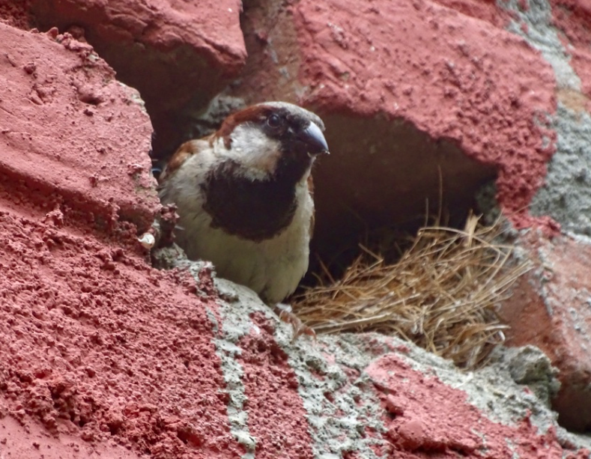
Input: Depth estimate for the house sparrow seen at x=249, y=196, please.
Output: 46.9 centimeters
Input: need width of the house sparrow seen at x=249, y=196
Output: 5.3 centimeters
